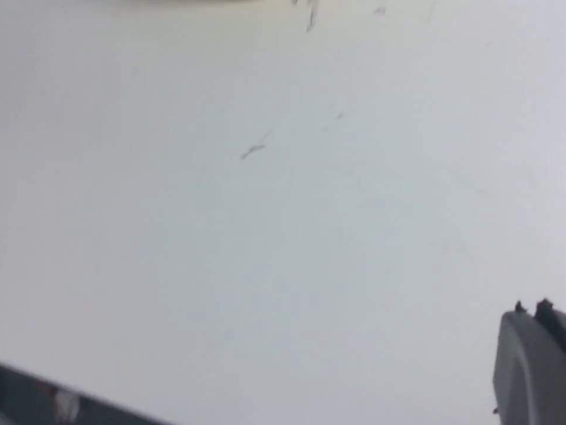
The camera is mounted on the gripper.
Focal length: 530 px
| lens-to-surface at <79, 384> distance | 393 mm |
| deeper object, the surface at <202, 69> vs the surface at <442, 306> | The surface at <202, 69> |
| range to the surface at <306, 193> | 357 mm |
